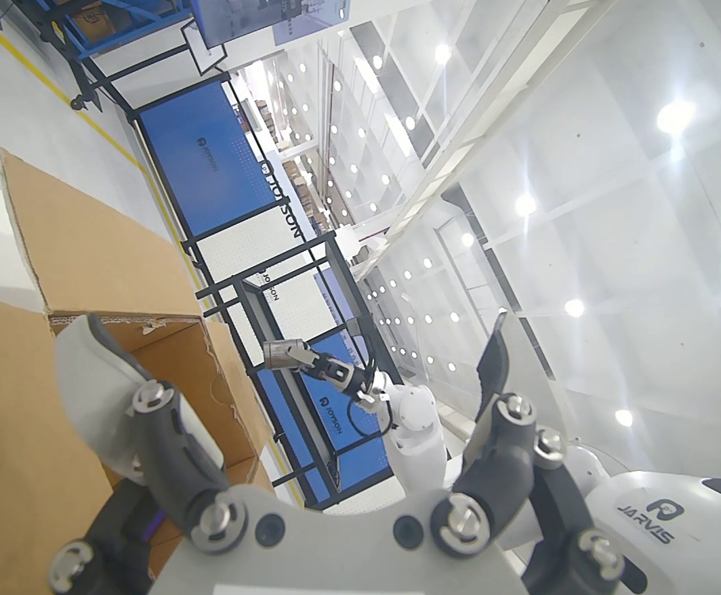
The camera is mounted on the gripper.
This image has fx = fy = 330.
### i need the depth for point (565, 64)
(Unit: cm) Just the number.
387.5

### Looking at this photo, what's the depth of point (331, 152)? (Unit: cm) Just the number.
617.5

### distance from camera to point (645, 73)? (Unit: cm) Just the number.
331.0

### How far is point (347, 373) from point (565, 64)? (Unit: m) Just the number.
5.088

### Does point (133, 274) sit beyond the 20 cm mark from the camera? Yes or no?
Yes.

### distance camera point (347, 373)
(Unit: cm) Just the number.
56.3

